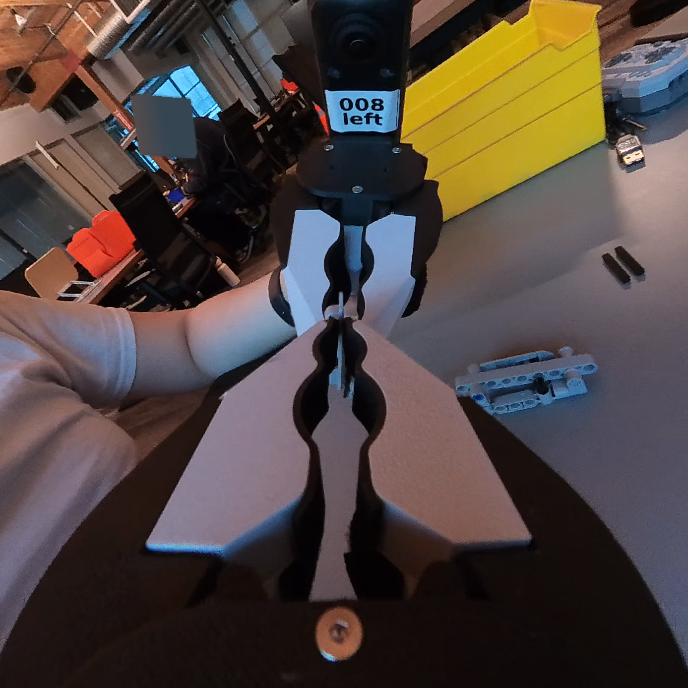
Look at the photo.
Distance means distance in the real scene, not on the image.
For the log: distance between the point at [9, 680] and the point at [331, 449]? Tell me briefly. Roughly 0.244 meters in a straight line.
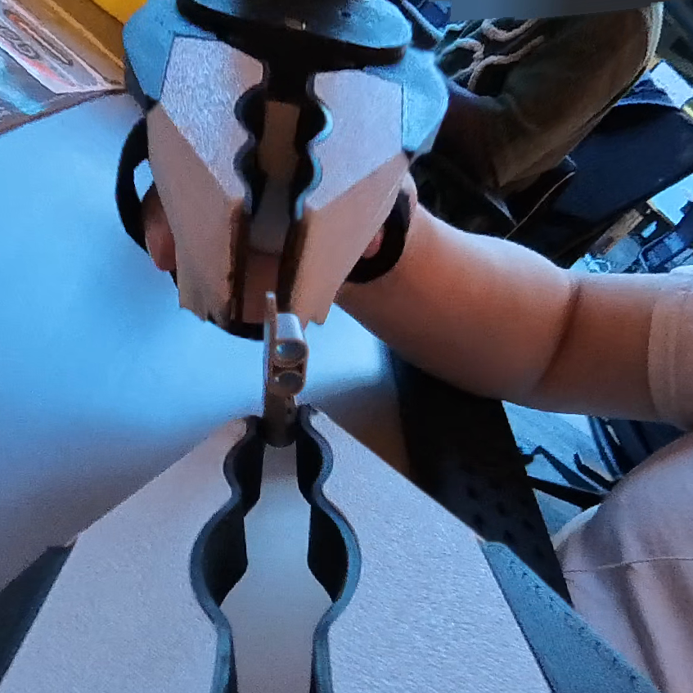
For the log: distance between the point at [94, 681] and the point at [77, 439]? Tell me briefly. Roughly 0.192 meters in a straight line.
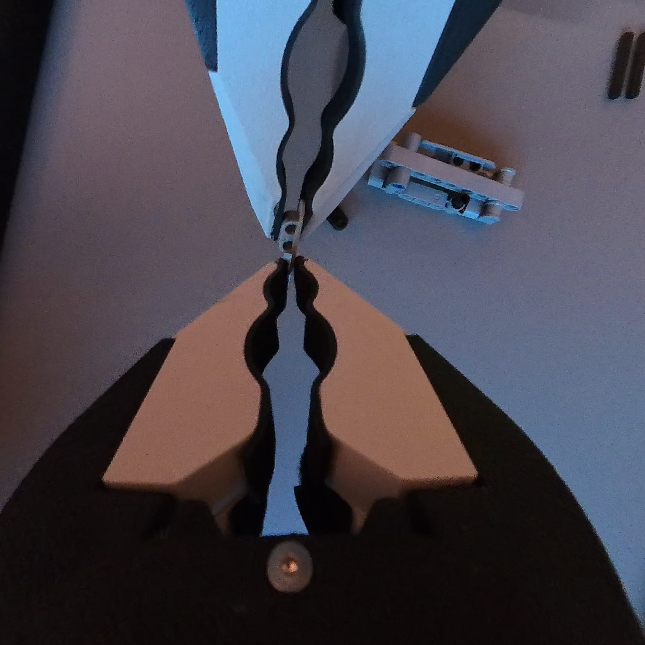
For the log: distance between the point at [250, 414] and the point at [205, 340]? Tell me briefly. Roughly 0.026 meters in a straight line.
